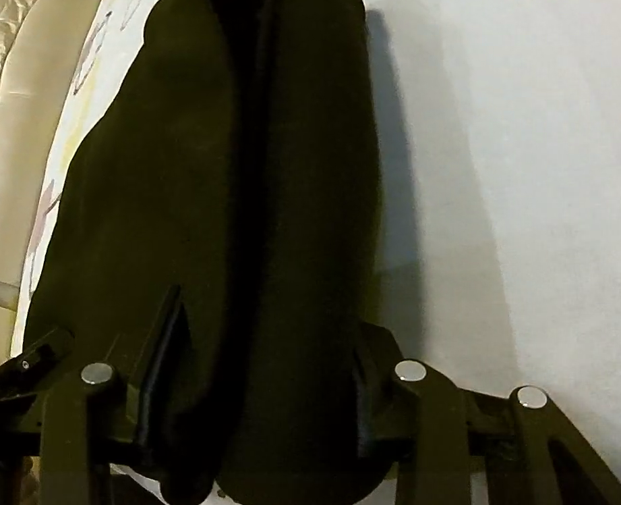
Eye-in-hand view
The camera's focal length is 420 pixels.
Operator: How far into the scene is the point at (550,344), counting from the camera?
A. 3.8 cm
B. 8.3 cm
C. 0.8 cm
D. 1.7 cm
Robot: B.
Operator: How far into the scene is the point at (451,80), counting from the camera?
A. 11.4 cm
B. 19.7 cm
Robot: A.
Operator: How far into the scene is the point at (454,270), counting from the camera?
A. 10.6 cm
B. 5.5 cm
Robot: A.
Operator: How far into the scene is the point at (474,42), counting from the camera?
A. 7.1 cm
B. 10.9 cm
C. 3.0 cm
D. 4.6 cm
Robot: B.
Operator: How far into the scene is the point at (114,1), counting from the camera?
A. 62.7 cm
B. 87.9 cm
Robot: B.
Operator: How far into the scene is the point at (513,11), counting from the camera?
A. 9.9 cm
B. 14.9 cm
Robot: A.
